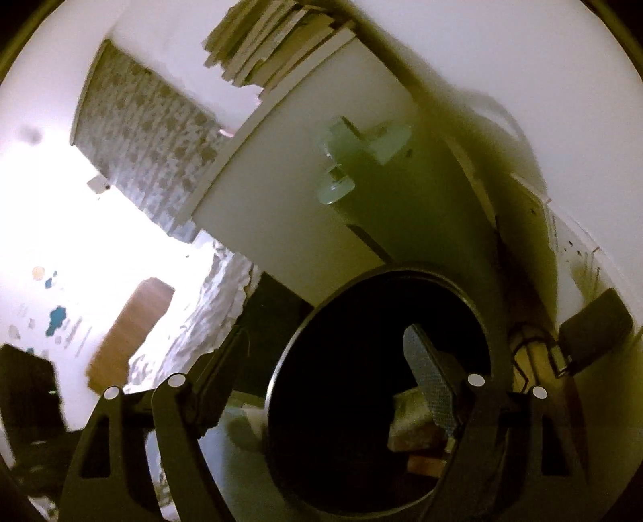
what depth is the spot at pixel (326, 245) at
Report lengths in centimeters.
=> 60.9 cm
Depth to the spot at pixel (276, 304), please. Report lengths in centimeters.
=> 102.4 cm
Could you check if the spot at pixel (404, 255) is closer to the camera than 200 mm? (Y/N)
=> N
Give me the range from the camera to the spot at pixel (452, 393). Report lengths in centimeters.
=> 6.7 cm
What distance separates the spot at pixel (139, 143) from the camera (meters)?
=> 1.511 m
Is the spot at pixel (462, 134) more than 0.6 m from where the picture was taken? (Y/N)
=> N
